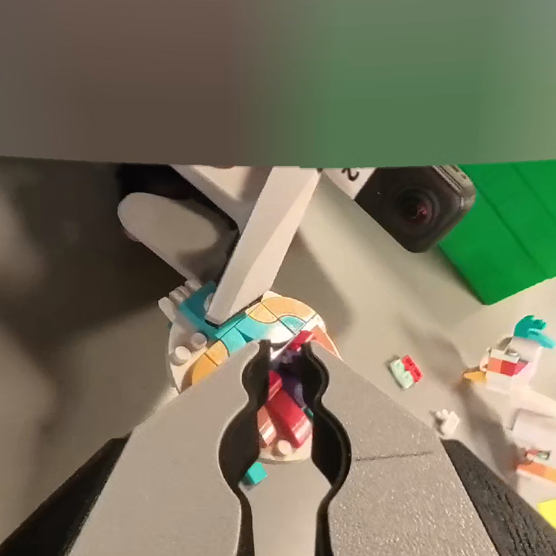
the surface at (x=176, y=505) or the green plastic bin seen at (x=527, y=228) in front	the surface at (x=176, y=505)
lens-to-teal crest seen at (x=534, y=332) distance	301 millimeters
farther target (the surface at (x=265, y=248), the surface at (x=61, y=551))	the surface at (x=265, y=248)
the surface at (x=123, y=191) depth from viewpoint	231 millimeters
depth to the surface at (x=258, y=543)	172 millimeters
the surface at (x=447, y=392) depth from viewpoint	306 millimeters
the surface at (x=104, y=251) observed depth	210 millimeters
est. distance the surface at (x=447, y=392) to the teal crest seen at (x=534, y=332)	62 millimeters
